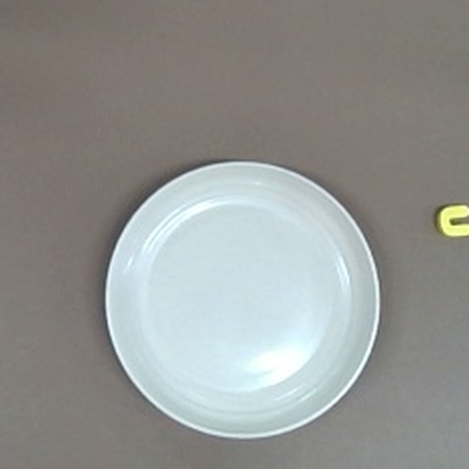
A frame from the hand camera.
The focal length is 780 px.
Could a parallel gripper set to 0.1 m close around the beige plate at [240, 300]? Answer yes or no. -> no
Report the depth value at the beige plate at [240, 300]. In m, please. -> 0.579 m, roughly.
